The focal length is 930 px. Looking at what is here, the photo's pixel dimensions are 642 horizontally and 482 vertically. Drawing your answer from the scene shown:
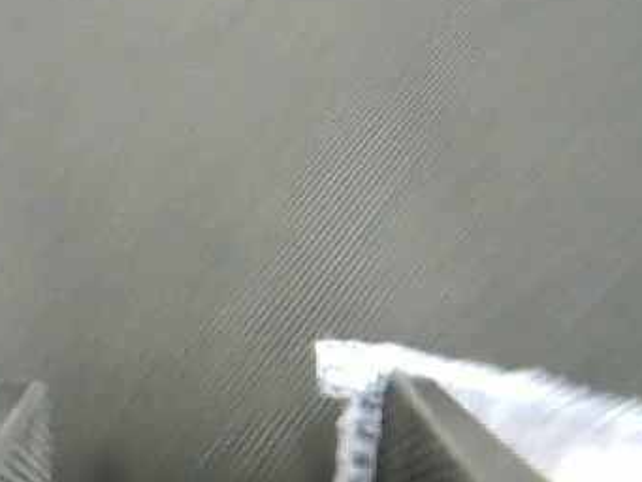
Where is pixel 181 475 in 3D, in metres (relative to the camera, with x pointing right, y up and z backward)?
(-0.021, -0.036, -0.143)

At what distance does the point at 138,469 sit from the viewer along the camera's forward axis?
14.2 cm

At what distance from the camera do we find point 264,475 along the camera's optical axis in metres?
0.14

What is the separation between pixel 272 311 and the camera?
6.15 inches

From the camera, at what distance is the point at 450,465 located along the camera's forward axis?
0.10 m

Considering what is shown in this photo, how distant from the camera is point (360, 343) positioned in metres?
0.16

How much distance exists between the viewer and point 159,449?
144 mm

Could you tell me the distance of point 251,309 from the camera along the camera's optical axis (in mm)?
156

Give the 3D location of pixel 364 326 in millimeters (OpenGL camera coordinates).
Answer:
(7, -14, -157)

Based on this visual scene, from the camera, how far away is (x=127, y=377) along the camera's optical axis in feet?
0.49

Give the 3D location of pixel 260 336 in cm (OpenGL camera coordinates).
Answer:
(-1.0, -1.6, -15.4)

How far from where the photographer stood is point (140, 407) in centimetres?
14.7
